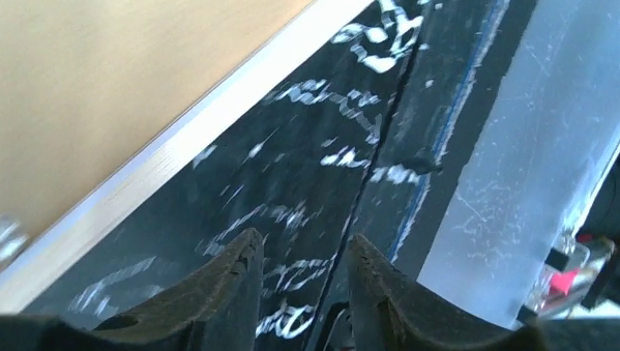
- In three-dimensional space, how far apart are the point at (64, 117) and the point at (223, 179) in millimetres? Roughly is fine. Just the number.
= 88
- Determine whether the point at (64, 117) or the point at (469, 122) is closer to the camera.
= point at (64, 117)
- Which is the more faraway one, the point at (223, 179) or the point at (535, 81)?
= point at (535, 81)
- how far away is the point at (28, 71) from the camera in this shot
Measure in millimetres. Roughly is fine. Just the number.
= 156
- Say the depth of the point at (109, 66). Measure in millimetres. Roughly is fine. Just the number.
= 172
